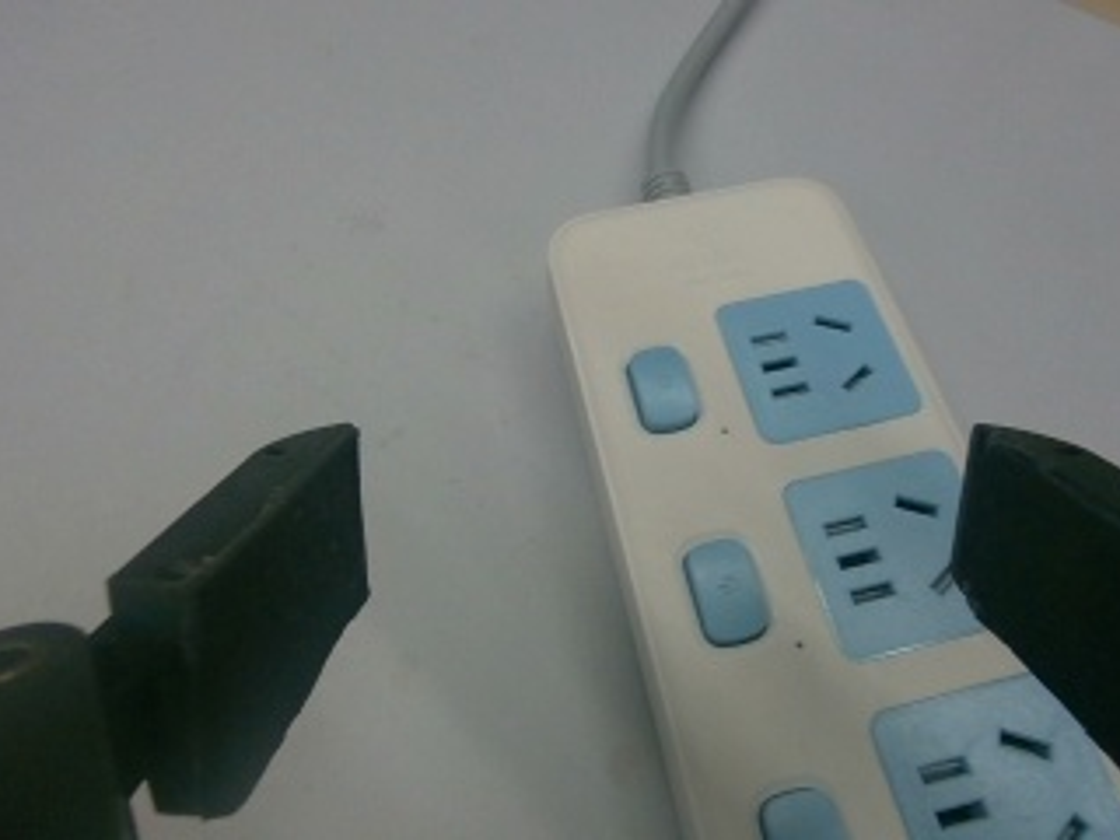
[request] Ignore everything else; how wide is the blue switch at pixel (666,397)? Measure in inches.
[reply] 0.5
